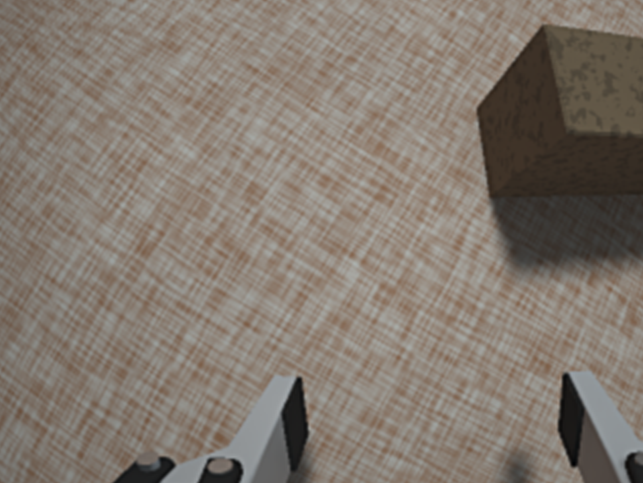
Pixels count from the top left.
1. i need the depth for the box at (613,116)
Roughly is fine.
133 millimeters
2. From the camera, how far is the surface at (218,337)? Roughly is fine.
170 millimeters
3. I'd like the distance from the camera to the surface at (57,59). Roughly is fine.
186 millimeters
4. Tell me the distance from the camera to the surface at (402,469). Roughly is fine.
164 millimeters
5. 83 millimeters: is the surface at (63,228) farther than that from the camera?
Yes
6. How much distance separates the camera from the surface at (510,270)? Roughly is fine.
181 millimeters
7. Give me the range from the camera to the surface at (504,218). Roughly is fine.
185 millimeters
